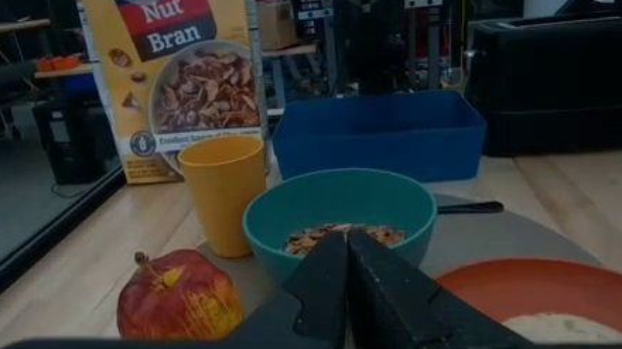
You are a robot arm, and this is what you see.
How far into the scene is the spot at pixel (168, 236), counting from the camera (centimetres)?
Roughly 49.6 centimetres.

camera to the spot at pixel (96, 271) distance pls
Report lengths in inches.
Roughly 17.5 inches.

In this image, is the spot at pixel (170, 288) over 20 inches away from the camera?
No.

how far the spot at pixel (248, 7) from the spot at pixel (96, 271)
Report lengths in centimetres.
Roughly 34.6 centimetres.

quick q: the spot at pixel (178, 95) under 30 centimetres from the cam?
No.

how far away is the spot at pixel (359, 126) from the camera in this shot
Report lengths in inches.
Roughly 27.8 inches.

